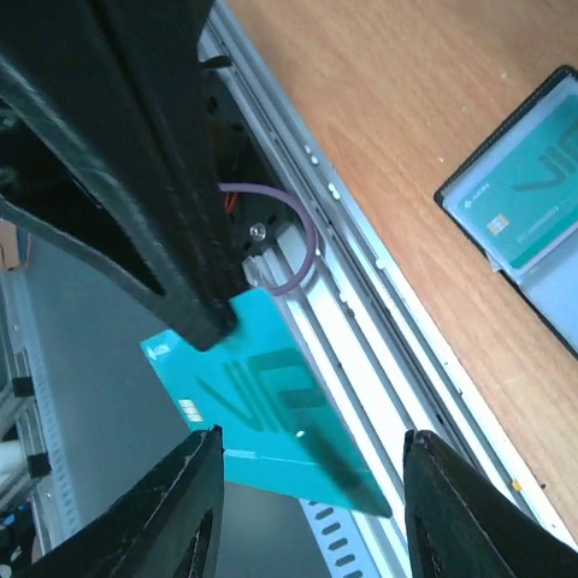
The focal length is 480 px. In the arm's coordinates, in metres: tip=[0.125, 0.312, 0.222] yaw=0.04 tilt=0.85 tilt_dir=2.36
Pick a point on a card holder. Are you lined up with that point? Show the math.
Card holder: pixel (576, 198)
Where the gripper would land if lowered vertically: (324, 450)
Gap right in the picture ≈ 0.022 m
Gap up in the picture ≈ 0.099 m
Picture right, in the arm's axes = (cos(yaw), sin(yaw)) = (cos(0.04), sin(0.04)) = (0.999, 0.040)
Picture up, in the arm's axes = (-sin(yaw), cos(yaw)) = (-0.040, 0.999)
Move = gap right · picture right + gap up · picture up = 0.022 · (0.999, 0.040) + 0.099 · (-0.040, 0.999) = (0.018, 0.100) m
Target = tip + move = (0.125, 0.312) + (0.018, 0.100) = (0.143, 0.412) m
Length of the move = √(0.018² + 0.100²) = 0.102 m
Lined up (within 0.02 m)? 0.102 ≥ 0.02, so no
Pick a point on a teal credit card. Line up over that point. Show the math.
Teal credit card: pixel (573, 161)
Where the gripper would land if lowered vertically: (324, 450)
Gap right in the picture ≈ 0.023 m
Gap up in the picture ≈ 0.119 m
Picture right, in the arm's axes = (cos(yaw), sin(yaw)) = (cos(0.04), sin(0.04)) = (0.999, 0.040)
Picture up, in the arm's axes = (-sin(yaw), cos(yaw)) = (-0.040, 0.999)
Move = gap right · picture right + gap up · picture up = 0.023 · (0.999, 0.040) + 0.119 · (-0.040, 0.999) = (0.018, 0.120) m
Target = tip + move = (0.125, 0.312) + (0.018, 0.120) = (0.143, 0.432) m
Length of the move = √(0.018² + 0.120²) = 0.121 m
Lined up before the move (within 0.02 m)? 0.121 ≥ 0.02, so no
